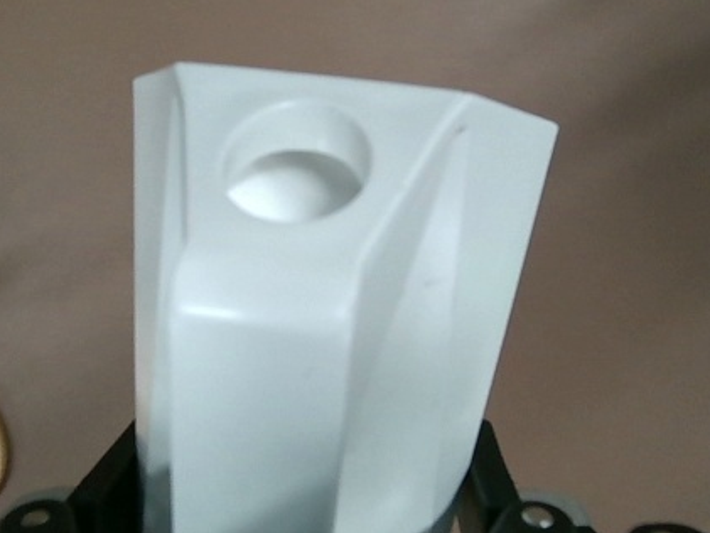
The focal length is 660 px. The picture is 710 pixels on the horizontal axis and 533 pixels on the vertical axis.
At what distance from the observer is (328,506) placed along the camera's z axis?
0.340 feet

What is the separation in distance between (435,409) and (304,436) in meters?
0.04

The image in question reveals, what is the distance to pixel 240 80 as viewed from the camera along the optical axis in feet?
0.37

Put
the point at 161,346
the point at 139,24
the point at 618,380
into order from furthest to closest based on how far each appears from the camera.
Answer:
the point at 618,380
the point at 139,24
the point at 161,346

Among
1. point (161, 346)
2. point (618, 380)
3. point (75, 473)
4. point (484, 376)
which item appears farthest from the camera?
point (618, 380)

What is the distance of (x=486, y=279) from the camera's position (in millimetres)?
130

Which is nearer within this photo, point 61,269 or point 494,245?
point 494,245

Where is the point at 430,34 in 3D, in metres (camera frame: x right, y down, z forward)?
(0.064, -0.197, 0.543)

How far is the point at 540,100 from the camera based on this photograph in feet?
1.83

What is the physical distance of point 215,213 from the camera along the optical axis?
97 millimetres

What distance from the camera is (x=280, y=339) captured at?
91 millimetres

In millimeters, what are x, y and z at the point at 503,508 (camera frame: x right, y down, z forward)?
(27, 43, 121)

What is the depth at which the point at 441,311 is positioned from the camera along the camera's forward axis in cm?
12.2

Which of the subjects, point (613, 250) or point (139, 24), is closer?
point (139, 24)

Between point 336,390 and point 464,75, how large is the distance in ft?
1.64

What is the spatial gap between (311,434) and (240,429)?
0.01 meters

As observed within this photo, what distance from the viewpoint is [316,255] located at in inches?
3.76

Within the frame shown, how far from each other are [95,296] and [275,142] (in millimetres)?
480

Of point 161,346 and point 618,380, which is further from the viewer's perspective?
point 618,380

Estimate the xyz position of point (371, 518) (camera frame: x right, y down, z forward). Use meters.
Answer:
(0.003, 0.049, 0.130)

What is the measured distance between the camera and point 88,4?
0.52 meters

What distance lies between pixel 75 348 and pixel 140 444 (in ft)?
1.51

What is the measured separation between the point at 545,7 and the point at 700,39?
5.71 inches
